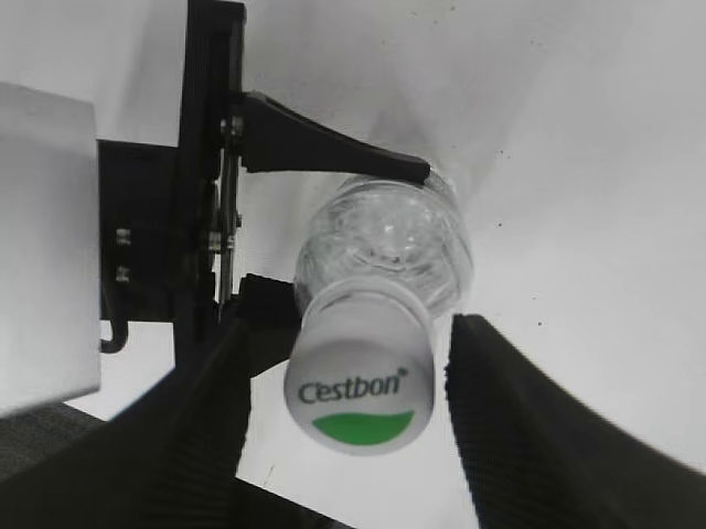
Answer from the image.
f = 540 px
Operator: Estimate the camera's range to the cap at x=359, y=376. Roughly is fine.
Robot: 4 inches
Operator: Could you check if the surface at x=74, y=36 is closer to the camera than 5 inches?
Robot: no
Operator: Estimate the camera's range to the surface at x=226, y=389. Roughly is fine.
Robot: 4 inches
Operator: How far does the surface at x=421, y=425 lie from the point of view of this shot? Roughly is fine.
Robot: 4 inches
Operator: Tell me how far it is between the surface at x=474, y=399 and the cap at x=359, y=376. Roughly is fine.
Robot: 1 inch
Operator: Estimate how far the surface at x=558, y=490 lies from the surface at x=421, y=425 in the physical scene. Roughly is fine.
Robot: 2 inches
